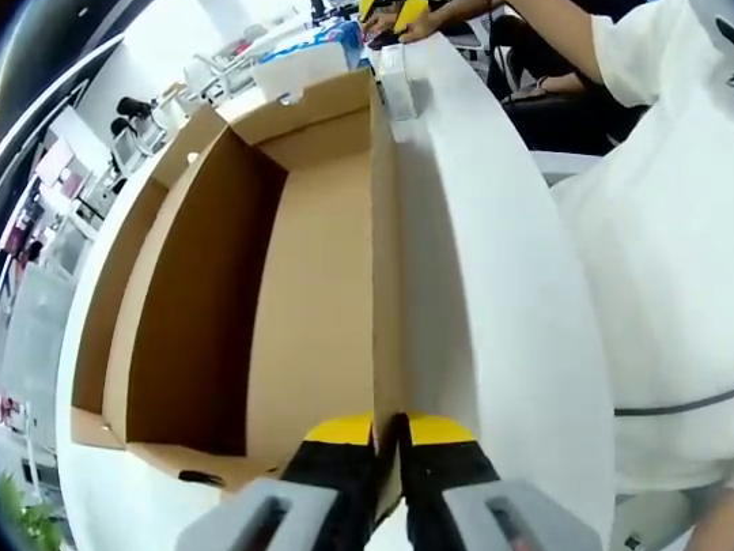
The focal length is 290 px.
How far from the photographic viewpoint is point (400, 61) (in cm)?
26.3

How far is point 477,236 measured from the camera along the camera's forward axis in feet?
0.645

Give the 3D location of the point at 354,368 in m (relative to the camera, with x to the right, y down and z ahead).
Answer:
(-0.009, 0.059, 0.177)

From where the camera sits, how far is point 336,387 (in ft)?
0.574

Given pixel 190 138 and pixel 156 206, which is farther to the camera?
pixel 156 206

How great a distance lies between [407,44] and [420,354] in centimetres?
60.1

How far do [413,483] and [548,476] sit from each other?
120 millimetres

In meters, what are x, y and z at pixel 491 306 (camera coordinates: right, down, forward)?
(0.079, 0.020, 0.170)

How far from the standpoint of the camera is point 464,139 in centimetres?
25.0

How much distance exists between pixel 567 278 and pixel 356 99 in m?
0.228

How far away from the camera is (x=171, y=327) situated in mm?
163

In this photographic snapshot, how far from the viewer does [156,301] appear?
15.5cm

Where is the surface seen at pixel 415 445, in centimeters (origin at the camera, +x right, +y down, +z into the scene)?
(1.4, 5.2, 7.6)

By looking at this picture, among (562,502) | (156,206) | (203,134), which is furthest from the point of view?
(156,206)

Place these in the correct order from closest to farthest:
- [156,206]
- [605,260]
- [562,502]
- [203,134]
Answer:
[562,502] < [605,260] < [203,134] < [156,206]

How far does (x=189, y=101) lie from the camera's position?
2747 millimetres

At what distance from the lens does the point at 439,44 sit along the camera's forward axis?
41.0 centimetres

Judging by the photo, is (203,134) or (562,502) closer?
(562,502)

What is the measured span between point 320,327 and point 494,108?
11.69 inches

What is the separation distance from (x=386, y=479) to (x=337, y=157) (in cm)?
28.2

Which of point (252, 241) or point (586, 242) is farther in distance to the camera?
point (252, 241)

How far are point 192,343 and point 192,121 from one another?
23.3 centimetres

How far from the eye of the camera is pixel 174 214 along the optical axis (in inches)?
7.05
